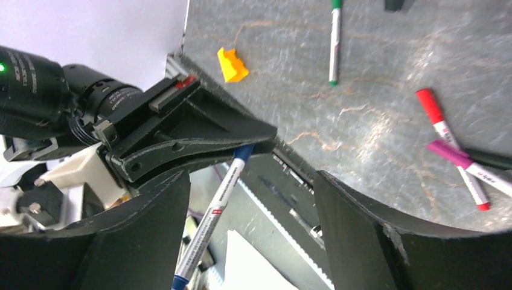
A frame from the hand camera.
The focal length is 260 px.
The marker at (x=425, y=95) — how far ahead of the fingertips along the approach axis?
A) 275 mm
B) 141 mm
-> B) 141 mm
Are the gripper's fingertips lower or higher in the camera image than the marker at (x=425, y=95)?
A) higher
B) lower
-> B) lower
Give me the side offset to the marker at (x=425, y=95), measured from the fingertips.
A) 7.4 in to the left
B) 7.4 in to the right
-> B) 7.4 in to the right
